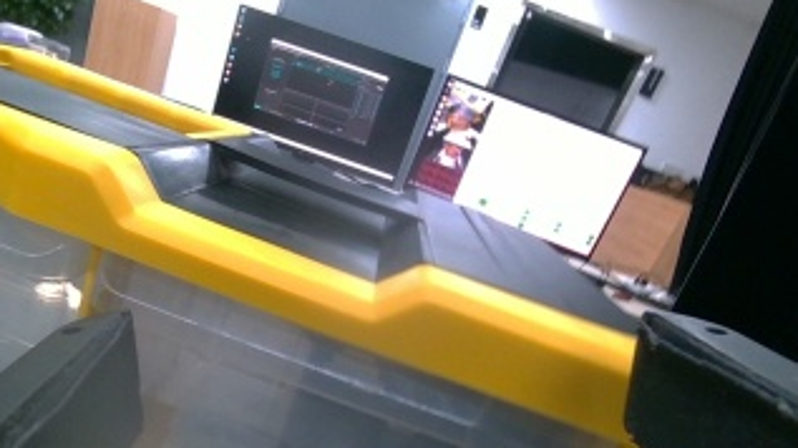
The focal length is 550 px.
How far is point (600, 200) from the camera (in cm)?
160.0
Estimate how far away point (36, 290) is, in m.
0.12
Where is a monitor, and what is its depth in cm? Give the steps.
Pixel: (318, 89)
Opposite edges: (224, 64), (414, 129)
Apparent span = √((414 − 224)² + (129 − 64)²) = 201 px
True span ≈ 56.8 cm
Depth = focal length × true span ÷ apparent span = 550 × 56.8 ÷ 201 = 155.4 cm
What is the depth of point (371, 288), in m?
0.11
